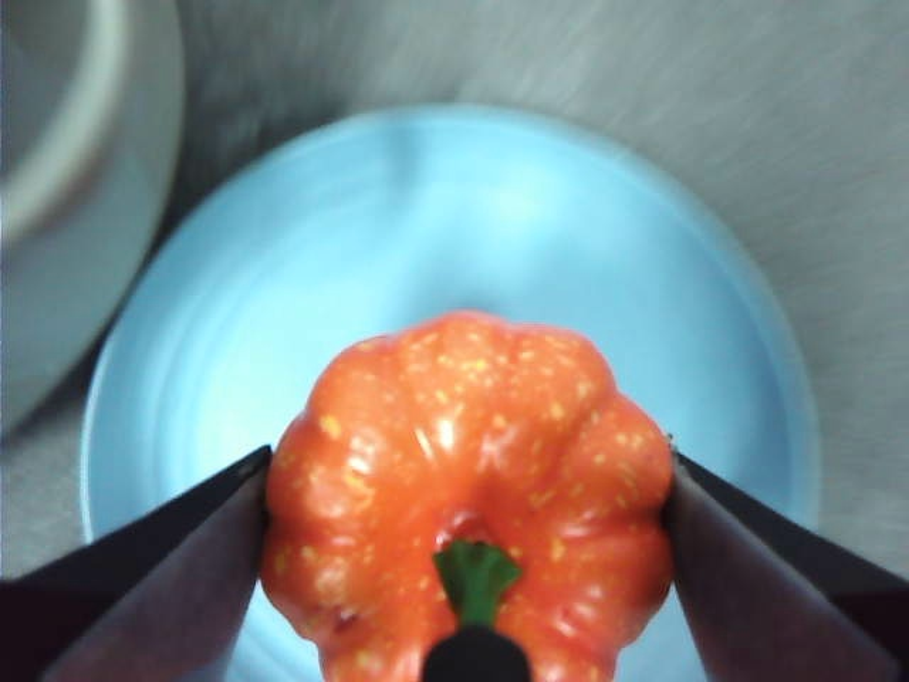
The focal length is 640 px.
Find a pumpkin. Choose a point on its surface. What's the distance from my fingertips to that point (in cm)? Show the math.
Where the fingertips would meet: at (465, 462), depth ≈ 13.4 cm
Pumpkin: at (469, 490), depth ≈ 10.5 cm
Forward = object depth − fingertip depth = 10.5 − 13.4 = -2.9 cm
Right of the fingertips ≈ 0.1 cm
Down from the fingertips ≈ -0.1 cm
Distance = √(forward² + right² + down²) = √((-2.9)² + 0.1² + (-0.1)²) = 2.9 cm
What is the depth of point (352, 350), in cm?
11.7
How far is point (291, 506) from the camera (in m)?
0.105
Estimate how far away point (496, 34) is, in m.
0.225
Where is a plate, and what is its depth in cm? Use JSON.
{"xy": [428, 242], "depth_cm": 21.1}
